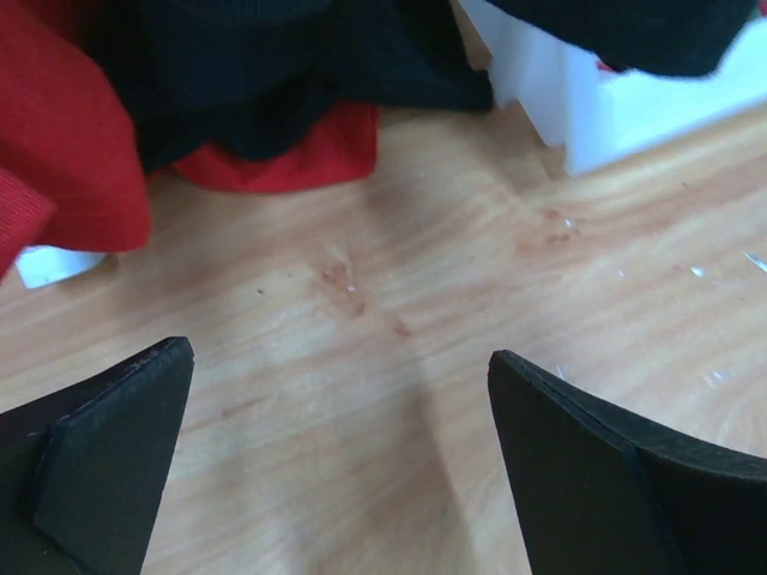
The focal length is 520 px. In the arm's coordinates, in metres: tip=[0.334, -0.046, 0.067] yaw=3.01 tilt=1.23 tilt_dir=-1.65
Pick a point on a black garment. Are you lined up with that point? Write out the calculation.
Black garment: at (233, 84)
Going straight down, the gripper lands at: (360, 390)
Gap right in the picture: about -0.030 m
Gap up in the picture: about 0.078 m
Picture right, in the arm's axes = (cos(yaw), sin(yaw)) = (cos(3.01), sin(3.01)) = (-0.991, 0.131)
Picture up, in the arm's axes = (-sin(yaw), cos(yaw)) = (-0.131, -0.991)
Move = gap right * picture right + gap up * picture up = -0.030 * (-0.991, 0.131) + 0.078 * (-0.131, -0.991) = (0.020, -0.081) m
New position = tip + move = (0.334, -0.046) + (0.020, -0.081) = (0.354, -0.127) m
Distance to move = sqrt(0.020^2 + (-0.081)^2) = 0.083 m
Lined up (within 0.02 m)? 0.083 >= 0.02, so no
